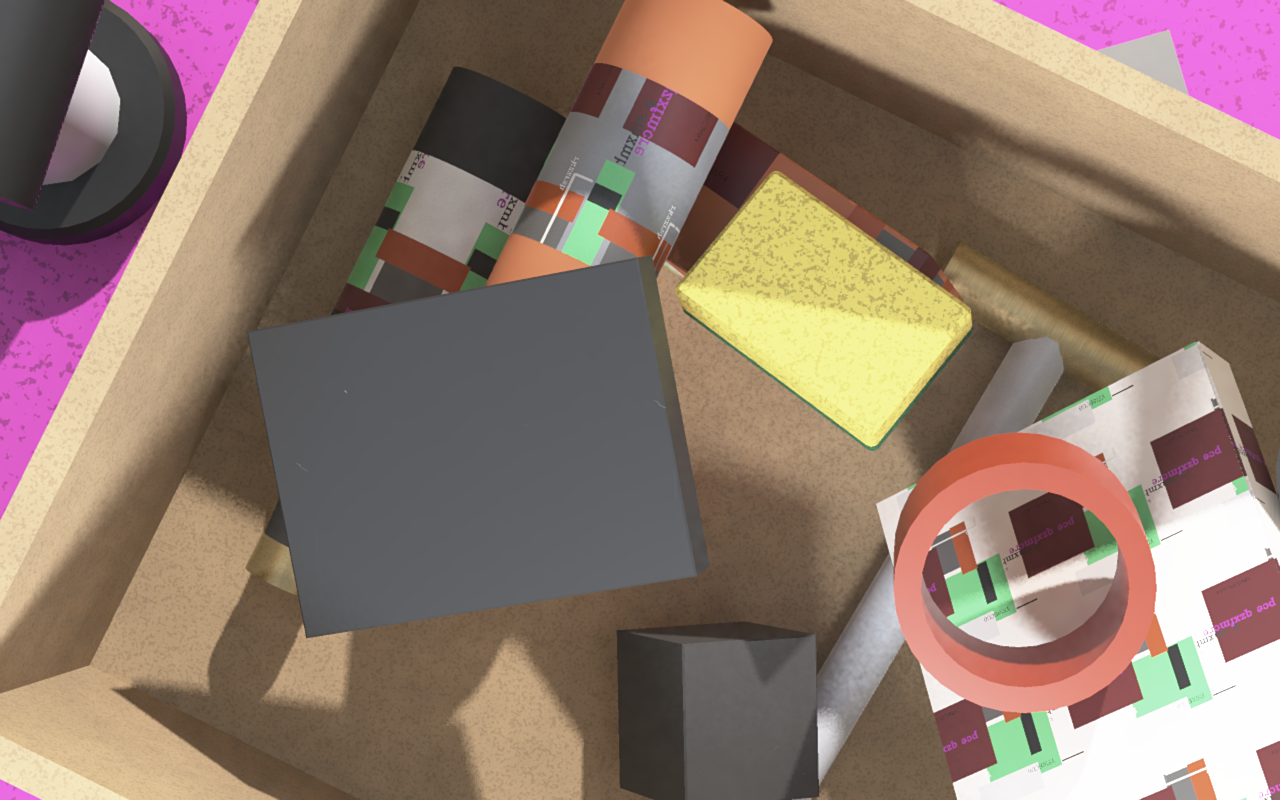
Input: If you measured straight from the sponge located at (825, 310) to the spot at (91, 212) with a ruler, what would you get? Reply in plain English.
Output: That's roughly 328 millimetres.
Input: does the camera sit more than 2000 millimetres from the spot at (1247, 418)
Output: No.
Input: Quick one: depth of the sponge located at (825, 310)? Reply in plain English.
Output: About 954 millimetres.
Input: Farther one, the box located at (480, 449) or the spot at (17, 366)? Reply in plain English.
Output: the spot at (17, 366)
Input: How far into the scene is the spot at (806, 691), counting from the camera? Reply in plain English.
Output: Its depth is about 1024 millimetres.
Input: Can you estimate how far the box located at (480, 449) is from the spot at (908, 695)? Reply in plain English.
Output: Roughly 261 millimetres in a straight line.
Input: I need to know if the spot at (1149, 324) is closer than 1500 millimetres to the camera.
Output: Yes.
